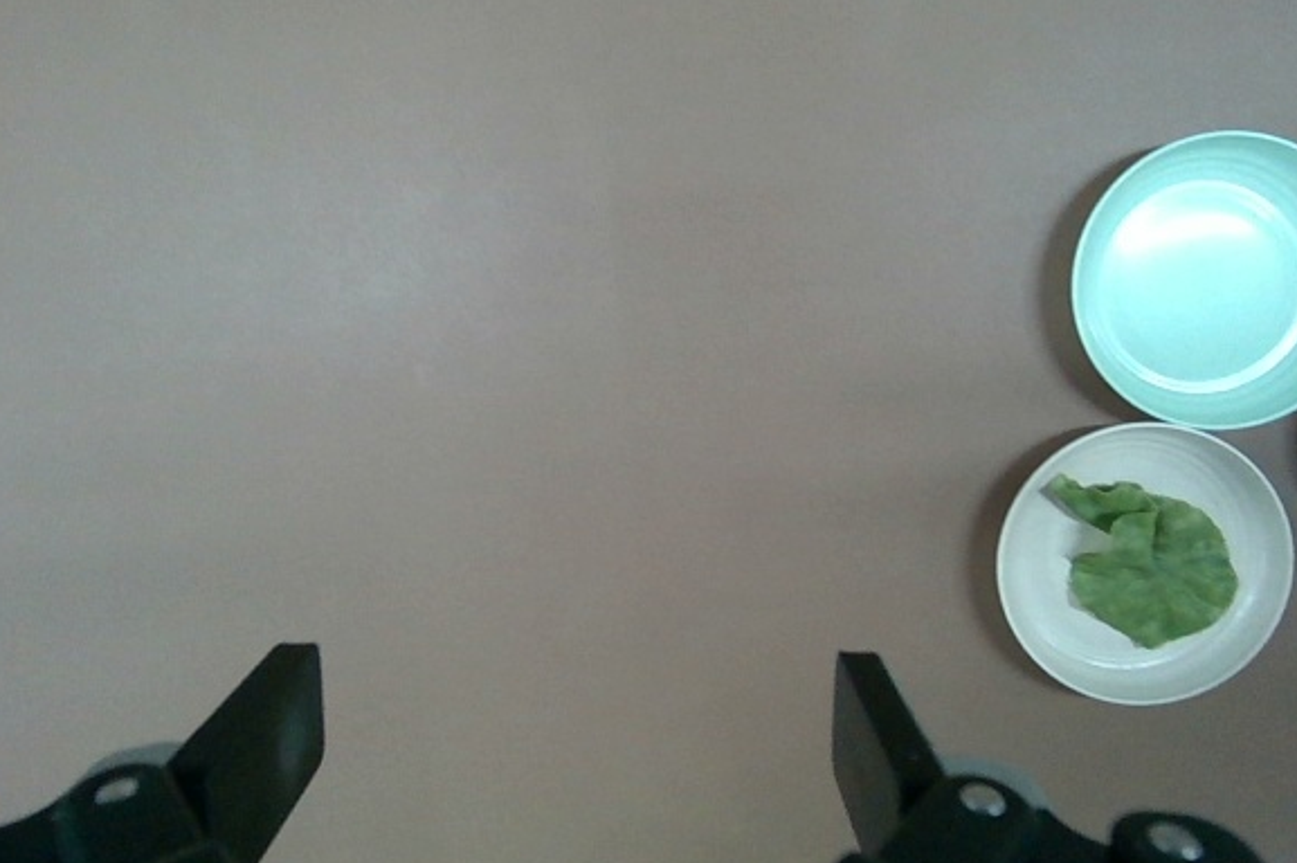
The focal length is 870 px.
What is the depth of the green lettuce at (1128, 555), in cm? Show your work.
Actual size ≈ 10.0 cm
Edges: (1071, 569), (1222, 533)
Size in pixels = √((1222 − 1071)² + (569 − 533)²) = 155 px
Depth = focal length × actual size / size in pixels = 870 × 10.0 / 155 = 56.1 cm
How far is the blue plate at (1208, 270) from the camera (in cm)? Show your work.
Actual size ≈ 19.4 cm
Edges: (1209, 135), (1209, 428)
Size in pixels = 428 − 135 = 293 px
Depth = focal length × actual size / size in pixels = 870 × 19.4 / 293 = 57.6 cm
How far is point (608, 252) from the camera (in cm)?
61.5
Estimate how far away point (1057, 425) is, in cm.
61.1
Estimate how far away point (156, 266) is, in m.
0.632
